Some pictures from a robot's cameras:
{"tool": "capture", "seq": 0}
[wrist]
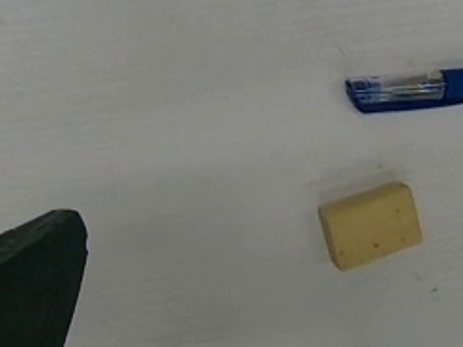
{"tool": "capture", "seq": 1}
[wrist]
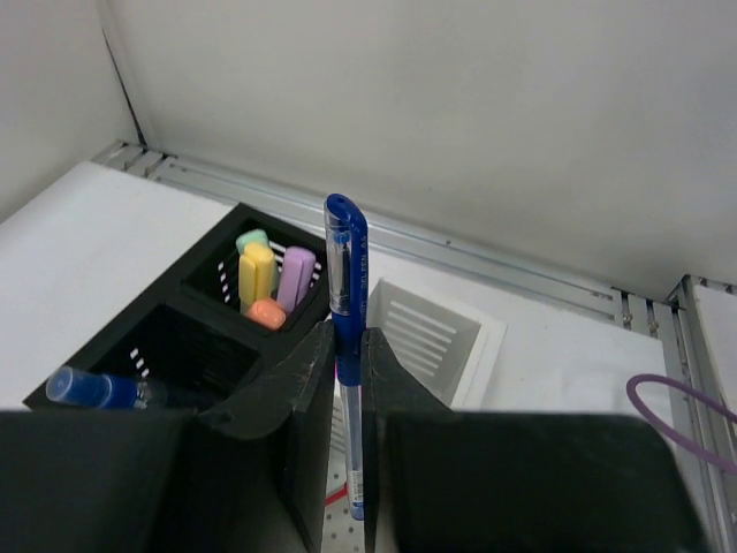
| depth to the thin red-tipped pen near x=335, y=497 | 31.5 centimetres |
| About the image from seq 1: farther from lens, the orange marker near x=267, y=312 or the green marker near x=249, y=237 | The green marker |
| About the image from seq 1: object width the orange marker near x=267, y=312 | 2.2 centimetres |
